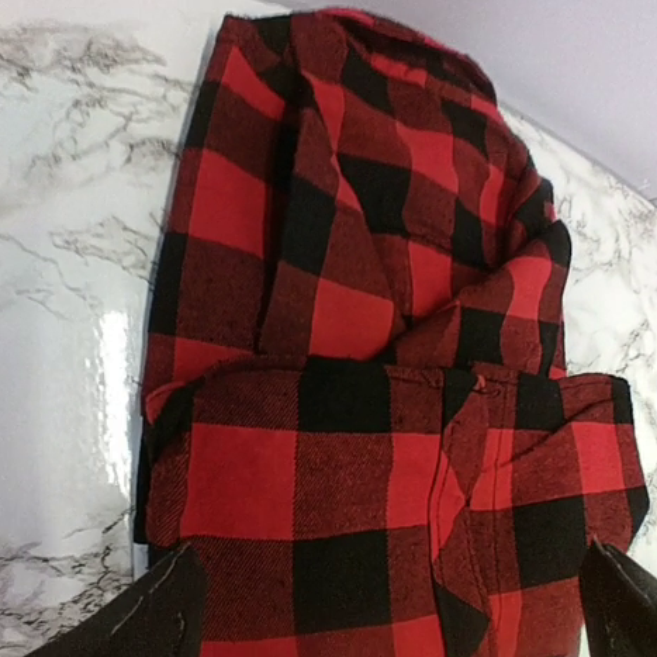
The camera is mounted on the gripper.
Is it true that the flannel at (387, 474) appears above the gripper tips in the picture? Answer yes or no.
yes
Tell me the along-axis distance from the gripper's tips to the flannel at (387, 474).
about 7 cm
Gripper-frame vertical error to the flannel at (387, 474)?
3 cm down
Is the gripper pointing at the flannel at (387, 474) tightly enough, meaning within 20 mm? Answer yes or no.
no
